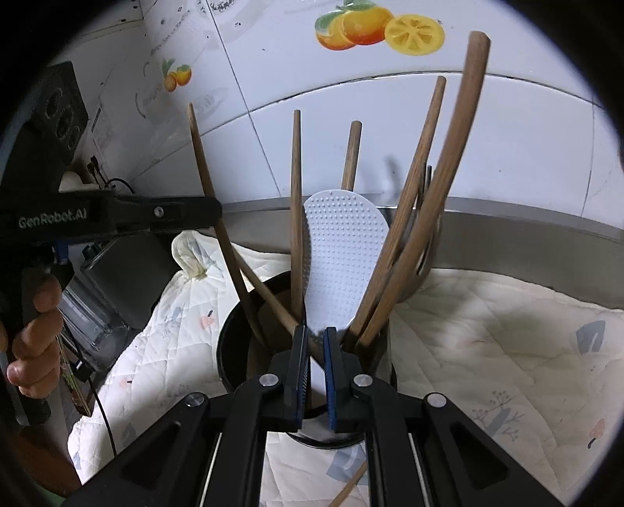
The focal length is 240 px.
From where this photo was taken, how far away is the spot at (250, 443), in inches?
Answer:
approx. 2.0 in
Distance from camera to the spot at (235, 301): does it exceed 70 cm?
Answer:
no
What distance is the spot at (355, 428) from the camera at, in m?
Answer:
approx. 0.065 m
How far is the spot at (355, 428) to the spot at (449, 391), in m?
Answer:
approx. 0.150 m
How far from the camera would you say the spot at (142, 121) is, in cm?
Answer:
approx. 27.0 cm
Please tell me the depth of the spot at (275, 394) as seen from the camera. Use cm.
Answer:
approx. 7.4 cm
